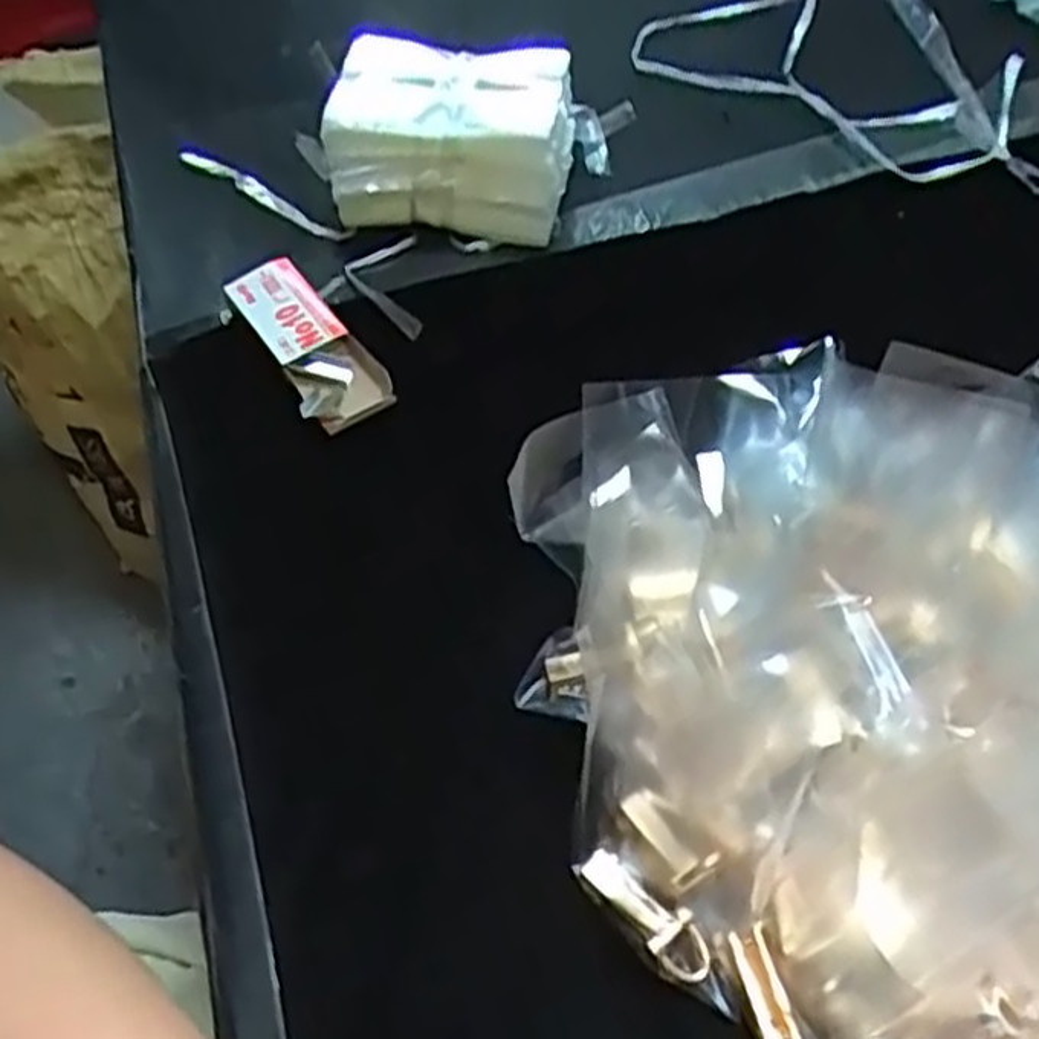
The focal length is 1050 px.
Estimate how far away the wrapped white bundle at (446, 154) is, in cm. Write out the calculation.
Edge pixels: (319, 136), (575, 136)
Actual span ≈ 11.1 cm
Span in the image = 575 − 319 = 256 px
Depth = focal length × actual span / span in the image = 1050 × 11.1 / 256 = 45.5 cm
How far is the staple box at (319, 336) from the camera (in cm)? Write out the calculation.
Edge pixels: (264, 263), (362, 420)
Actual span ≈ 7.2 cm
Span in the image = √((362 − 264)² + (420 − 263)²) = 185 px
Depth = focal length × actual span / span in the image = 1050 × 7.2 / 185 = 40.9 cm
